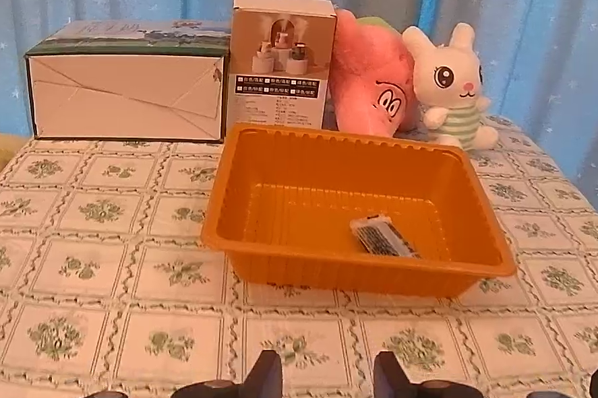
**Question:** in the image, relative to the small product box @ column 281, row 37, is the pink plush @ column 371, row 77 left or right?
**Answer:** Right.

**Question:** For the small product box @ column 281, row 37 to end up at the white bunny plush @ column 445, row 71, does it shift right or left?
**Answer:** Right.

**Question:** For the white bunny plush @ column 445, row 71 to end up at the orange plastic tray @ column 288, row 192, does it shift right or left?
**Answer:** Left.

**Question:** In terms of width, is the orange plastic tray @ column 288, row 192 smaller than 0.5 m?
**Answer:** Yes.

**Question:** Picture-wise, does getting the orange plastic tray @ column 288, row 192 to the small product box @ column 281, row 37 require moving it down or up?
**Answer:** Up.

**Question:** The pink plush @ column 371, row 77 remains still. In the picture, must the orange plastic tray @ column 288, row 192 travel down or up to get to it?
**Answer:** Up.

